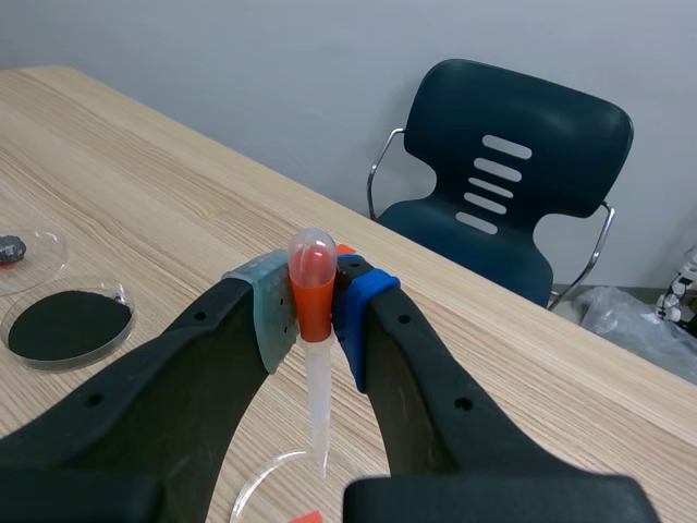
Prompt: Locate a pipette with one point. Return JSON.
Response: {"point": [318, 376]}

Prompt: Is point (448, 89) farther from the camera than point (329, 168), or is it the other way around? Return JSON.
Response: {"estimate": "point (329, 168)"}

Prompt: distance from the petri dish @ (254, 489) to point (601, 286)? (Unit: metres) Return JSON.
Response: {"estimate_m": 1.510}

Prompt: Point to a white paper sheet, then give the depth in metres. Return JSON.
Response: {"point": null, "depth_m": null}

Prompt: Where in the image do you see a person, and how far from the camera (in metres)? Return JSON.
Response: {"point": null, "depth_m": null}

